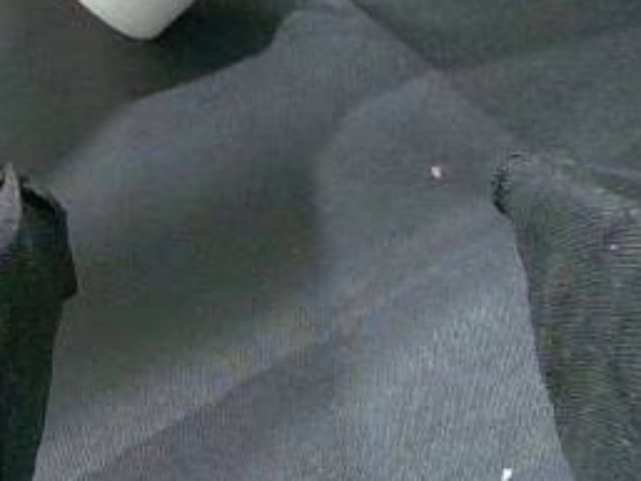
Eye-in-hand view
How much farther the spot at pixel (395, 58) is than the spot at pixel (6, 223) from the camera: 0.130 m.
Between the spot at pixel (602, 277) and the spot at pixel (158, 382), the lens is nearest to the spot at pixel (602, 277).
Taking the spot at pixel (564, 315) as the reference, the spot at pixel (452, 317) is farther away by 0.083 m.
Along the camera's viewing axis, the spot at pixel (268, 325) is 0.186 m out.
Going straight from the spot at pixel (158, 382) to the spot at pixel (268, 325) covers 0.022 m.
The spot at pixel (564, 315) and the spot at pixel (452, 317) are 0.083 m apart.
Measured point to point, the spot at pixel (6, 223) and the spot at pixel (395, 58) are 0.142 m apart.
